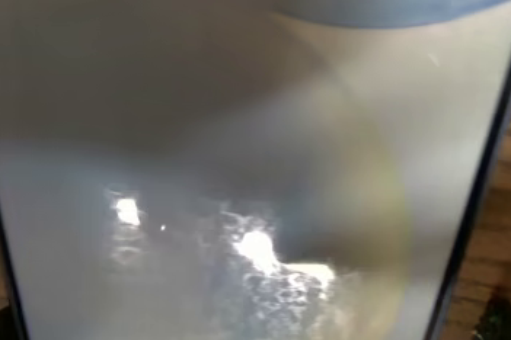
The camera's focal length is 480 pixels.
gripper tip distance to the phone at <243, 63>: 6 centimeters.
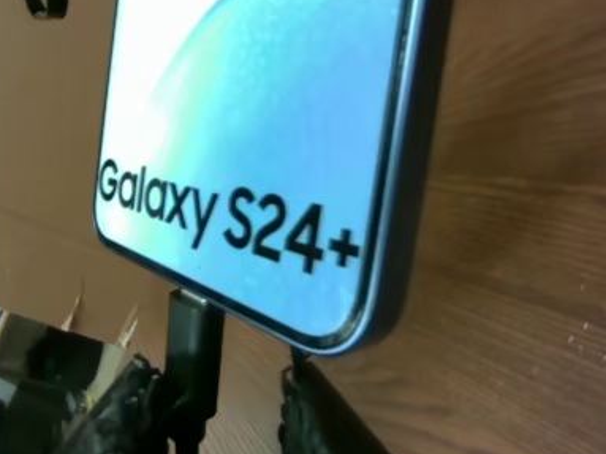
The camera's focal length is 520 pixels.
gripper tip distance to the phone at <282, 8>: 7 centimeters.
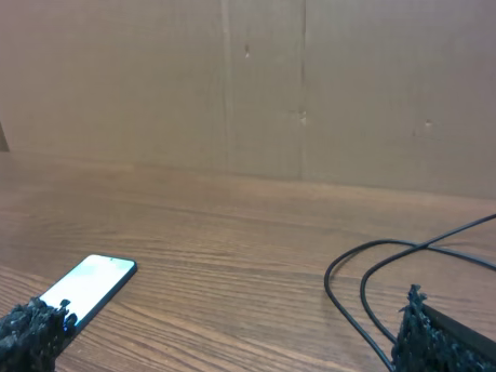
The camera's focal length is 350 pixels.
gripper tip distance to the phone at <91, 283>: 36 centimeters.
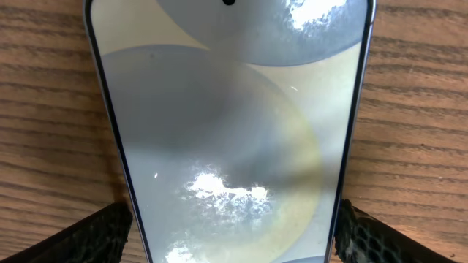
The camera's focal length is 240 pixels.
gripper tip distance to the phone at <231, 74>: 6 centimeters.
